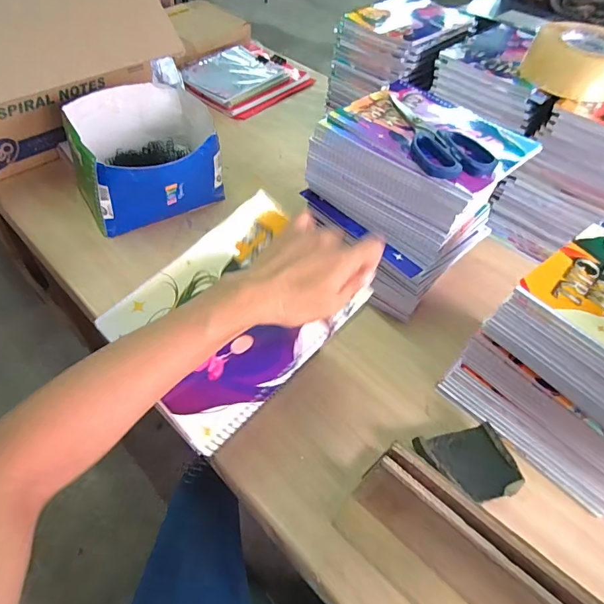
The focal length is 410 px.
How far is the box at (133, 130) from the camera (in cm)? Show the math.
Opposite edges: (76, 177), (216, 130)
Physical size ≈ 24.9 cm
Size in pixels = √((216 − 76)² + (177 − 130)²) = 148 px
Depth = focal length × physical size ÷ size in pixels = 410 × 24.9 ÷ 148 = 69.0 cm
